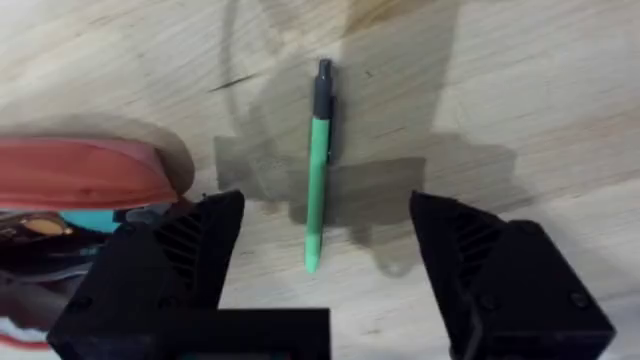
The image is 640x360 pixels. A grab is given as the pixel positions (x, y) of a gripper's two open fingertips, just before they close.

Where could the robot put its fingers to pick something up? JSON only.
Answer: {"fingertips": [[299, 171], [339, 184]]}

